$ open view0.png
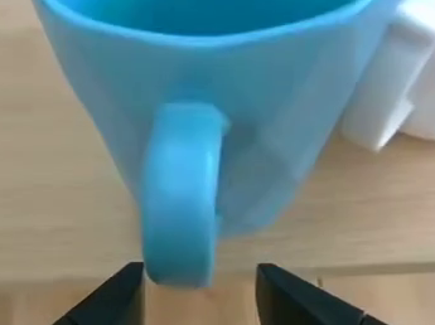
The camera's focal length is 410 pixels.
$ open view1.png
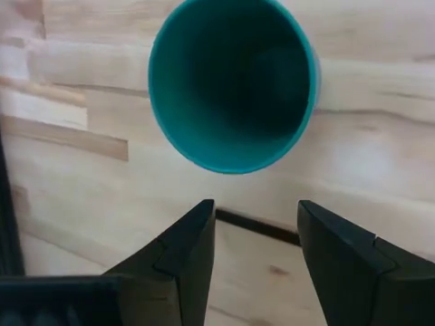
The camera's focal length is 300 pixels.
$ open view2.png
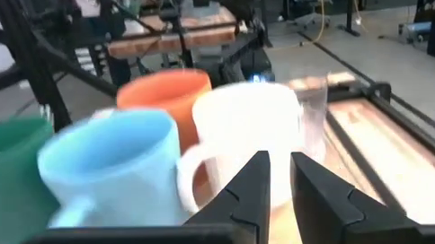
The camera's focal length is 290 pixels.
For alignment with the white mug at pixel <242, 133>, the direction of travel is left.
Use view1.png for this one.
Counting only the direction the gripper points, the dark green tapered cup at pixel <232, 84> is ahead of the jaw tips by 11.7 centimetres.
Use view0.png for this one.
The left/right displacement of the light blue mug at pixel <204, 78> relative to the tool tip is 0.5 centimetres to the left.
